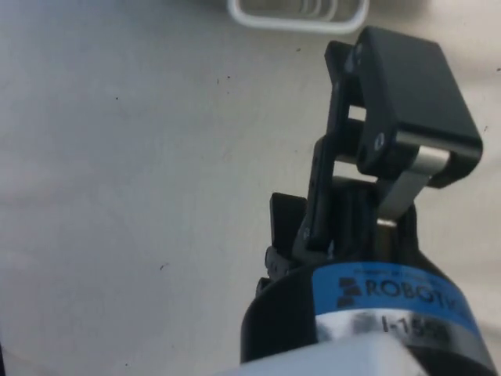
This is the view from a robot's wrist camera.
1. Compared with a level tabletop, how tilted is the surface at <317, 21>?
5 degrees
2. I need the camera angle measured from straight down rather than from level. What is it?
21 degrees
